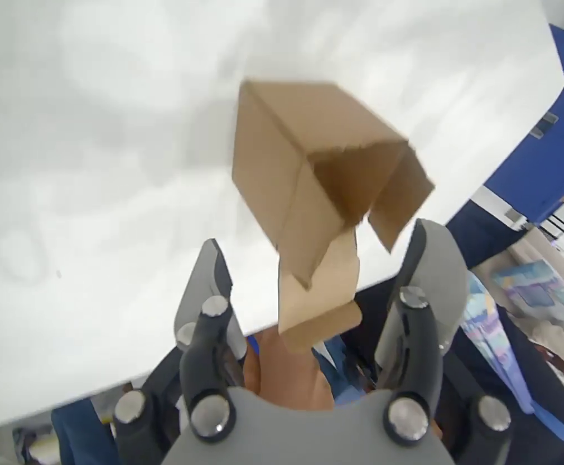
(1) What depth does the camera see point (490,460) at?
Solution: Approximately 56 mm
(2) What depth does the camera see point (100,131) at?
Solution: Approximately 146 mm
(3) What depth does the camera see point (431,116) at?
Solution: Approximately 282 mm
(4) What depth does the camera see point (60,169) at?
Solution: Approximately 150 mm
